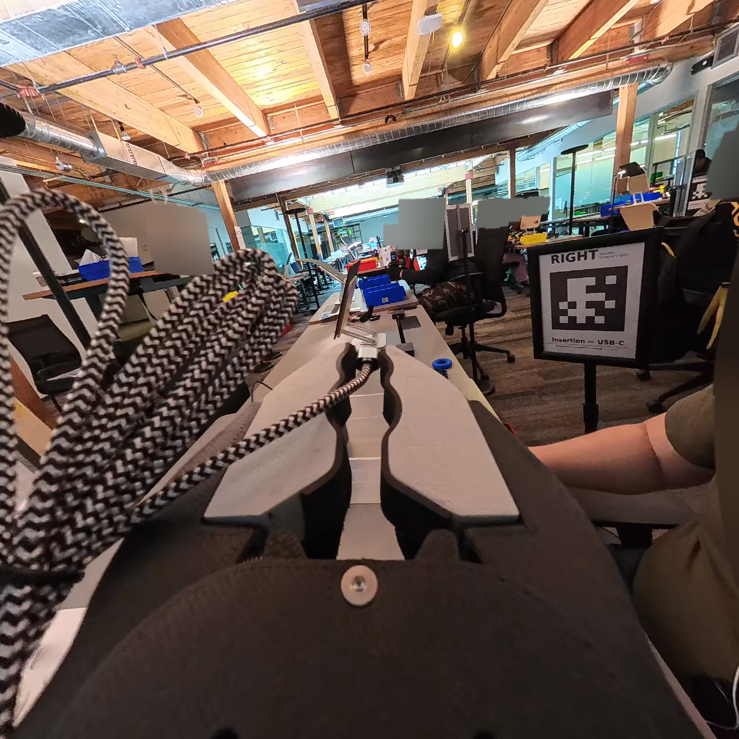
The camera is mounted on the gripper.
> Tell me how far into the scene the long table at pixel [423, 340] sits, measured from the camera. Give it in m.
It's 1.36 m away.
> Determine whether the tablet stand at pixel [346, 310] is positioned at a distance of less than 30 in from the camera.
nope
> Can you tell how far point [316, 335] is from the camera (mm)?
I'd say 1786 mm.
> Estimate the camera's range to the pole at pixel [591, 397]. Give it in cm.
I'd estimate 84 cm.
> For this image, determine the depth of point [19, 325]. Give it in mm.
It's roughly 2679 mm from the lens.
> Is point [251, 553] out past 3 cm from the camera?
yep
